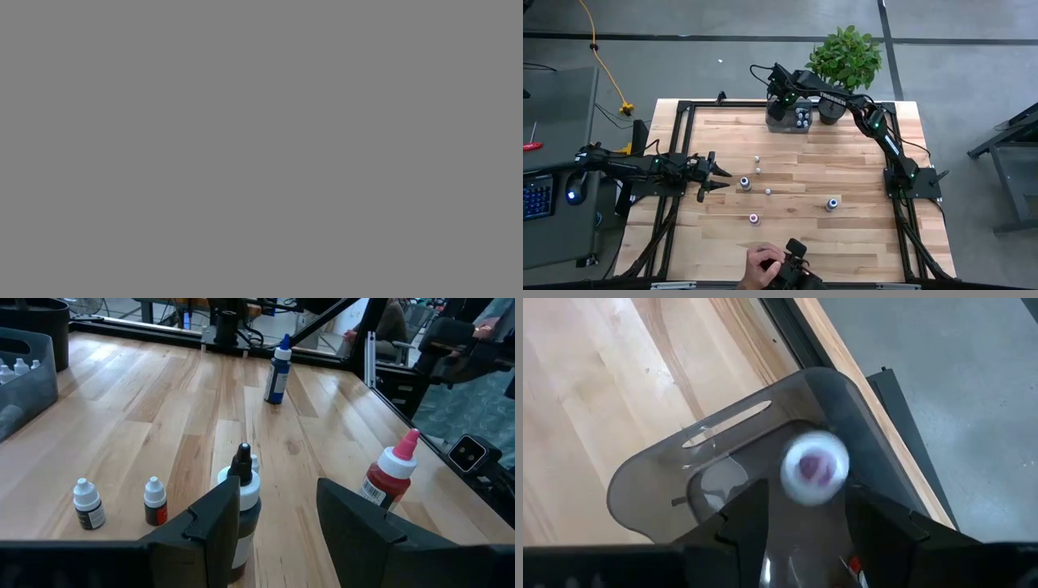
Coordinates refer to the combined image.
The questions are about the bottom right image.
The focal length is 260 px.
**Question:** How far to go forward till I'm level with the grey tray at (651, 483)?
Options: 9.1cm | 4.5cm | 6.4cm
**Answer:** 4.5cm

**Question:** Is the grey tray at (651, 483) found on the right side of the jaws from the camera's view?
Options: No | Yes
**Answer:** No

